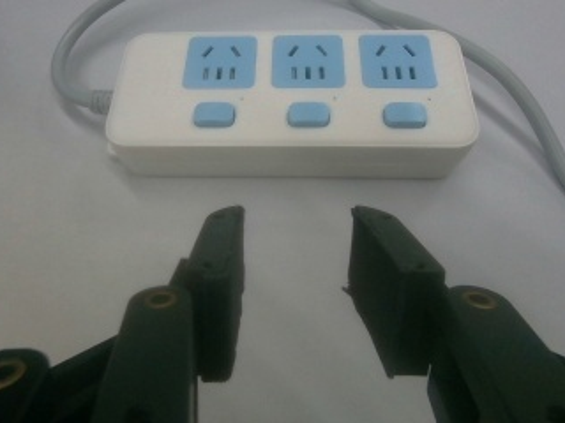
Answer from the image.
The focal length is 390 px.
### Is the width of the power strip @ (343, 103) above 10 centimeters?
no

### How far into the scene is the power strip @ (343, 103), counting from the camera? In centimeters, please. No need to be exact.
17 centimeters

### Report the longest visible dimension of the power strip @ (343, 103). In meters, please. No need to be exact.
0.16 meters

